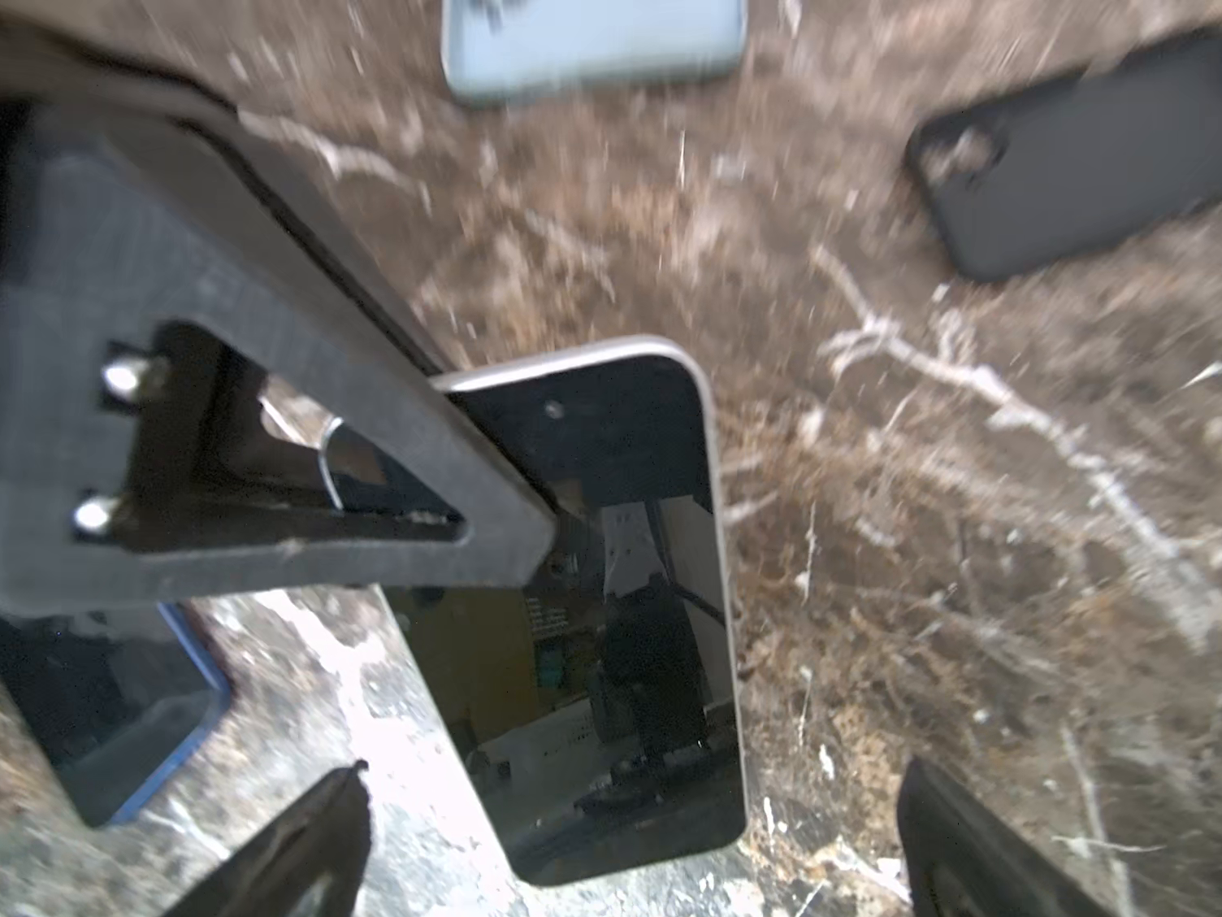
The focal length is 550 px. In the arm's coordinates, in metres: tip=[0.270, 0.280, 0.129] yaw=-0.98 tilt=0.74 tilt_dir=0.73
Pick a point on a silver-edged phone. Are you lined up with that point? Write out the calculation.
Silver-edged phone: at (613, 608)
Where the gripper would land if lowered vertically: (644, 757)
Gap right in the image ≈ -0.004 m
Gap up in the image ≈ 0.030 m
Image right, in the arm's axes = (cos(yaw), sin(yaw)) = (cos(-0.98), sin(-0.98)) = (0.557, -0.830)
Image up, in the arm's axes = (-sin(yaw), cos(yaw)) = (0.830, 0.557)
Move = gap right × image right + gap up × image up = -0.004 × (0.557, -0.830) + 0.030 × (0.830, 0.557) = (0.023, 0.020) m
Target = tip + move = (0.270, 0.280) + (0.023, 0.020) = (0.293, 0.300) m
Length of the move = √(0.023² + 0.020²) = 0.030 m
Lined up (within 0.02 m)? 0.030 ≥ 0.02, so no
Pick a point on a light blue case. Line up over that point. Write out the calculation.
Light blue case: at (595, 41)
Where the gripper would land if lowered vertically: (644, 757)
Gap right in the image ≈ -0.028 m
Gap up in the image ≈ 0.292 m
Image right, in the arm's axes = (cos(yaw), sin(yaw)) = (cos(-0.98), sin(-0.98)) = (0.557, -0.830)
Image up, in the arm's axes = (-sin(yaw), cos(yaw)) = (0.830, 0.557)
Move = gap right × image right + gap up × image up = -0.028 × (0.557, -0.830) + 0.292 × (0.830, 0.557) = (0.227, 0.186) m
Target = tip + move = (0.270, 0.280) + (0.227, 0.186) = (0.497, 0.466) m
Length of the move = √(0.227² + 0.186²) = 0.293 m
Lined up already (within 0.02 m)? 0.293 ≥ 0.02, so no
